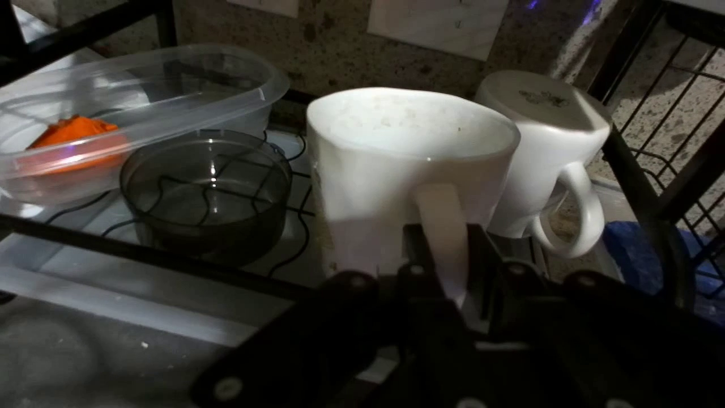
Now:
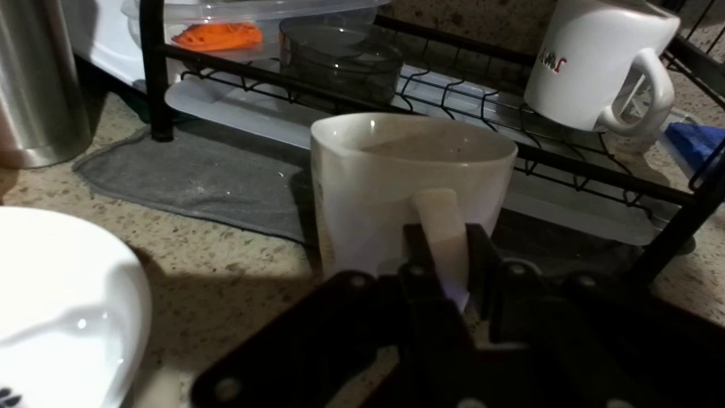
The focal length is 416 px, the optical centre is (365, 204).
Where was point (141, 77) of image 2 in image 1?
out of view
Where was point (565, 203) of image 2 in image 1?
hidden
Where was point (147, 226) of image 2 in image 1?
out of view
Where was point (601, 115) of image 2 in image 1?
[529, 226]
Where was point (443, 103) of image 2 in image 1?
hidden
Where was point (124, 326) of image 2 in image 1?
out of view
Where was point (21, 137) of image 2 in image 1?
out of view
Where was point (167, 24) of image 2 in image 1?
out of view
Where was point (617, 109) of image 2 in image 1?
[545, 217]
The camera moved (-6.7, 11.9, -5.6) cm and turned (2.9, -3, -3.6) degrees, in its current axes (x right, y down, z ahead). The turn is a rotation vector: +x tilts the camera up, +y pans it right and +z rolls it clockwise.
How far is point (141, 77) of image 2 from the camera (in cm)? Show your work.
In image 1: out of view, so can't triangulate
Estimated depth ~ 35.4 cm
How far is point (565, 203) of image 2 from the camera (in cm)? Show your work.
In image 1: hidden, so can't triangulate
Estimated depth ~ 29.7 cm
